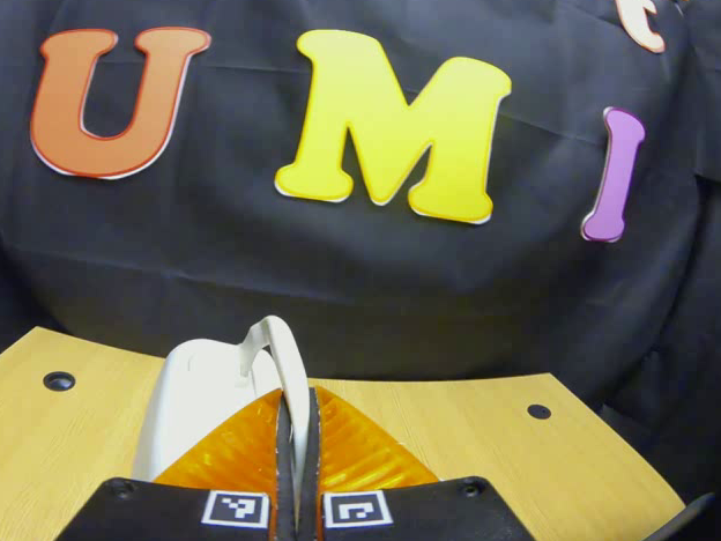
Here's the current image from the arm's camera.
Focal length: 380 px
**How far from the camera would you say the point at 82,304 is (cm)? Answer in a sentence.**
The depth of the point at 82,304 is 50.9 centimeters.

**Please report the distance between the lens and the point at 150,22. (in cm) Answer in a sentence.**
Along the camera's viewing axis, the point at 150,22 is 38.5 centimeters out.

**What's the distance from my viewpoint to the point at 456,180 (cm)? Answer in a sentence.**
From the viewpoint of this photo, the point at 456,180 is 55.0 centimeters away.

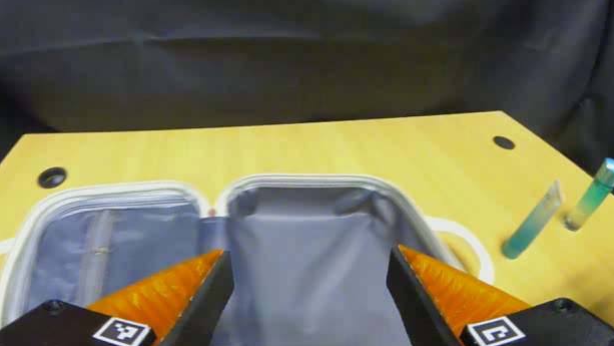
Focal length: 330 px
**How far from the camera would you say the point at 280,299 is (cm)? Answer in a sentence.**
The depth of the point at 280,299 is 29.5 centimeters.

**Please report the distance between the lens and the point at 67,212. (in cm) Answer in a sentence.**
Along the camera's viewing axis, the point at 67,212 is 28.6 centimeters out.

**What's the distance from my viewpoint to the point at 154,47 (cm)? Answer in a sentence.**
From the viewpoint of this photo, the point at 154,47 is 43.0 centimeters away.

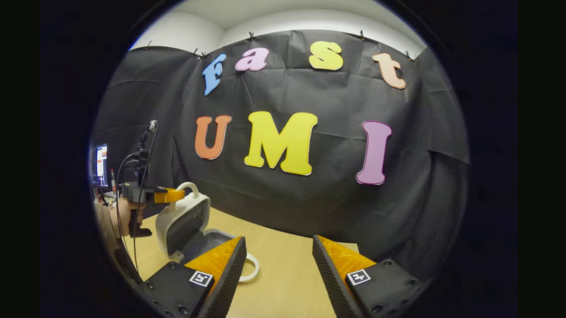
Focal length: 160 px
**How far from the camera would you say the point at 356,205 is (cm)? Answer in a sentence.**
The depth of the point at 356,205 is 64.5 centimeters.

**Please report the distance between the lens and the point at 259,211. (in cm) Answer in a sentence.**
Along the camera's viewing axis, the point at 259,211 is 79.7 centimeters out.

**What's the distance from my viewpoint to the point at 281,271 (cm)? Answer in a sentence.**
From the viewpoint of this photo, the point at 281,271 is 44.9 centimeters away.

